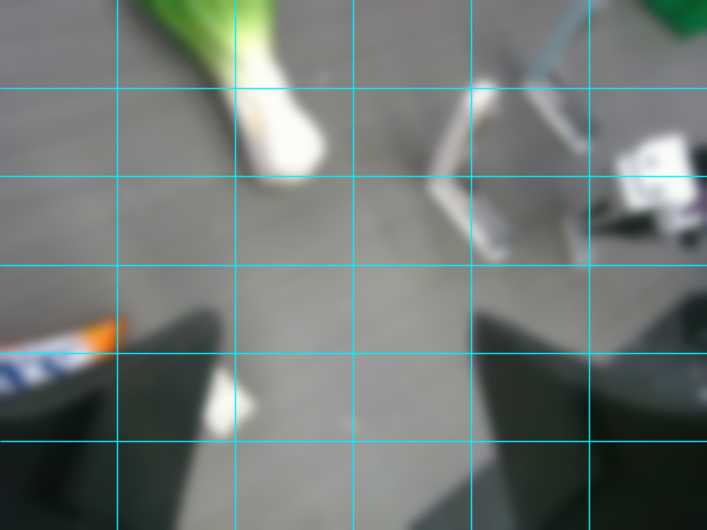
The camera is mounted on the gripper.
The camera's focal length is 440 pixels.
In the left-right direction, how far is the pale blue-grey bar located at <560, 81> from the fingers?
Right: 22.1cm
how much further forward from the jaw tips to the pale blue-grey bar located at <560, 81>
About 35.1cm
